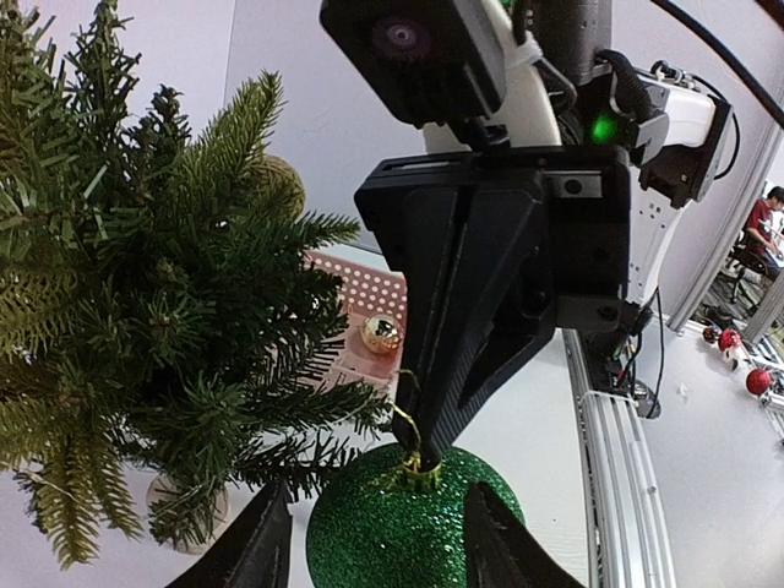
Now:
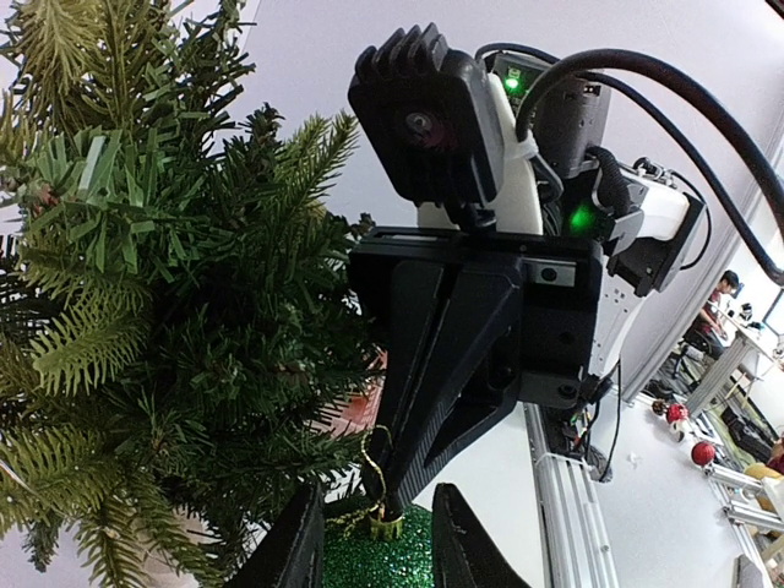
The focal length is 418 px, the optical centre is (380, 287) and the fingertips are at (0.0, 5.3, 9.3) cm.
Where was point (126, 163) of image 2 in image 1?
[15, 173]
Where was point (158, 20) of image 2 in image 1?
[21, 50]
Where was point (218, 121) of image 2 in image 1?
[121, 112]
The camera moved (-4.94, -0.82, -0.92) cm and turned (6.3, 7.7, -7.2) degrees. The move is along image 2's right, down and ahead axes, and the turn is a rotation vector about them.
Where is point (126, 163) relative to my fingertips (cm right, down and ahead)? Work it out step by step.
In image 1: (15, 173)
Lens distortion: too large to triangulate
Depth by eye ≈ 7.8 cm
Right of the camera ≈ -5.6 cm
Down from the camera ≈ -2.7 cm
Offset = (right, down, depth) - fingertips = (-5.6, -2.7, 7.8) - (0.0, 5.3, 9.3) = (-5.6, -8.0, -1.5) cm
Between the fingers? no
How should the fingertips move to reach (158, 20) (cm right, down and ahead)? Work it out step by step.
In image 1: (21, 50)
Lens distortion: too large to triangulate
Depth by eye ≈ 7.5 cm
Right of the camera ≈ -5.3 cm
Down from the camera ≈ -6.3 cm
Offset = (right, down, depth) - fingertips = (-5.3, -6.3, 7.5) - (0.0, 5.3, 9.3) = (-5.3, -11.6, -1.8) cm
Between the fingers? no
